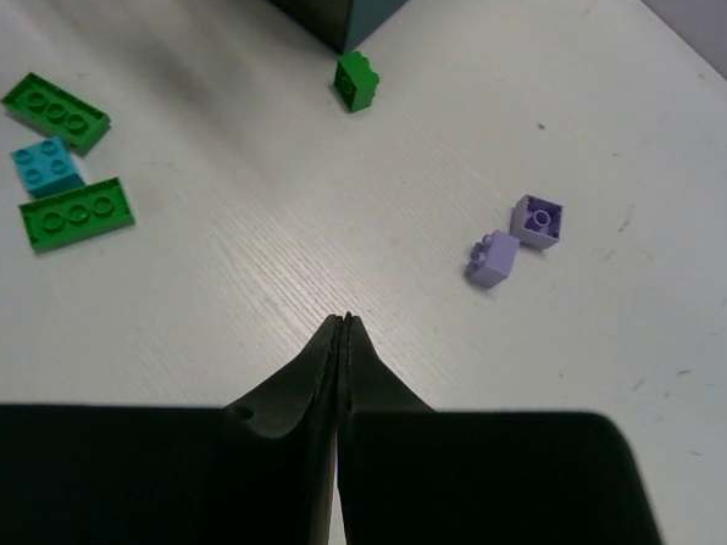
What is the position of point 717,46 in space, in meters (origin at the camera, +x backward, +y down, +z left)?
(-0.472, -0.225, -0.353)

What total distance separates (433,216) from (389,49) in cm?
16.2

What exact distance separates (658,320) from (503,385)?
151 mm

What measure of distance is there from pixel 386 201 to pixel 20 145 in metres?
0.265

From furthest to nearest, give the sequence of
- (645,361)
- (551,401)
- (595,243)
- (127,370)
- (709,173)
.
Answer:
(709,173) > (595,243) > (645,361) > (551,401) > (127,370)

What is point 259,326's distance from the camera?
1.066ft

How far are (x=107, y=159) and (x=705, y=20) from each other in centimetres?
56.0

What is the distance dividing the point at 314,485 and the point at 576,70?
1.620 feet

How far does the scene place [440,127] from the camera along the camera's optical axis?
1.321ft

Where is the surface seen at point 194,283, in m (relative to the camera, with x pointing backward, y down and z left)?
(-0.326, 0.008, 0.115)

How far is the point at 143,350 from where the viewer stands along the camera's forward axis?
307mm

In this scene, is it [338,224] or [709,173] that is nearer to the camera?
[338,224]

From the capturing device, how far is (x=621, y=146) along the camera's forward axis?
43.3 cm

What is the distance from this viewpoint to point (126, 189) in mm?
337

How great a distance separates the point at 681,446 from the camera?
1.159 ft

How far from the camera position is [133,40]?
1.231 feet

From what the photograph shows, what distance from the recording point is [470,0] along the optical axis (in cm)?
45.5

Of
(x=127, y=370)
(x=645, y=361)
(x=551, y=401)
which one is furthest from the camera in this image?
(x=645, y=361)

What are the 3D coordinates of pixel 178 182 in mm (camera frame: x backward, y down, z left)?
(-346, -65, 134)

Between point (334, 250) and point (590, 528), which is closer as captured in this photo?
point (590, 528)

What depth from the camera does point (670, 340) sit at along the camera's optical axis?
380 mm

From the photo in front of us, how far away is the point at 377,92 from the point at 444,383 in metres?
0.244

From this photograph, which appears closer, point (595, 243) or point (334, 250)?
point (334, 250)
